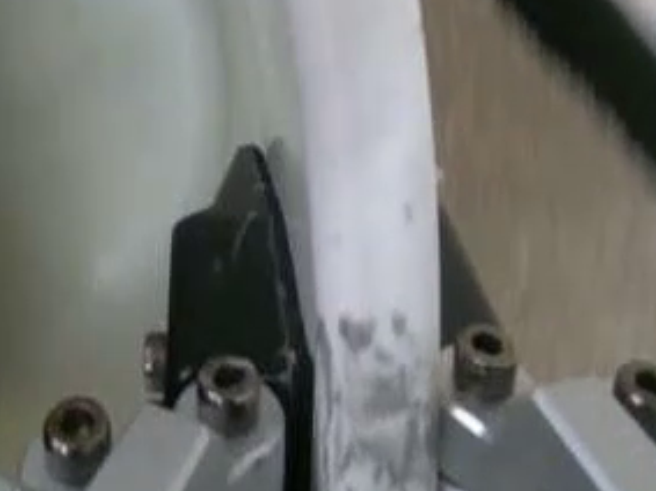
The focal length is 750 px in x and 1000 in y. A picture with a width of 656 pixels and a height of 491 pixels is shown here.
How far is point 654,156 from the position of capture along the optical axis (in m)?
0.393

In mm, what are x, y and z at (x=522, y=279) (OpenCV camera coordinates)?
(93, 11, 391)

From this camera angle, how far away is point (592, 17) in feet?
1.200

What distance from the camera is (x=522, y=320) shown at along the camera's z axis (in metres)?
0.390

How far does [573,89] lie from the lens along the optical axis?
40.0 centimetres

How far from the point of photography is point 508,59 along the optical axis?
0.396 m

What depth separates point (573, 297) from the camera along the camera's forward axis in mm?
395

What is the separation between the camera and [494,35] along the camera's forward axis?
396 mm

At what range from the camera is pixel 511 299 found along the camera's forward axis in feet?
1.279

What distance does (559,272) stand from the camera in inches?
15.55

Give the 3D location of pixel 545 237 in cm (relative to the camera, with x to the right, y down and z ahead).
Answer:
(10.5, -0.4, 39.5)

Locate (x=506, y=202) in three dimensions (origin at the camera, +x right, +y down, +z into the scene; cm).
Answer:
(8.6, -1.7, 39.2)
